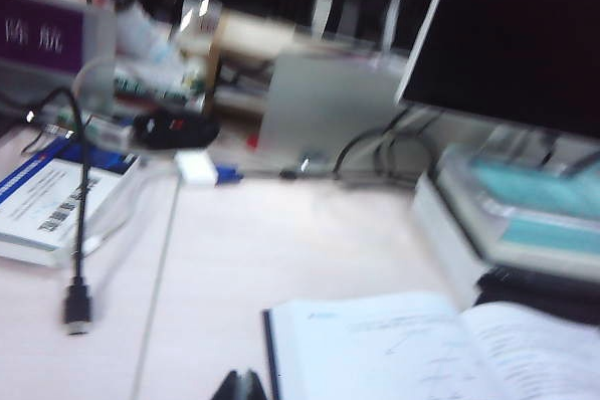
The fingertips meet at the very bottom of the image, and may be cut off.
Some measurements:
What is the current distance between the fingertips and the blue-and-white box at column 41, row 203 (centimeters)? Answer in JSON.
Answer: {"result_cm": 41}
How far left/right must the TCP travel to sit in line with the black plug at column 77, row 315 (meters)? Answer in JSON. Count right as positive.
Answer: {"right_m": -0.16}
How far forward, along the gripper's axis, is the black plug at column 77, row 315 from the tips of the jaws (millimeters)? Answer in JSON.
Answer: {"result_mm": 205}
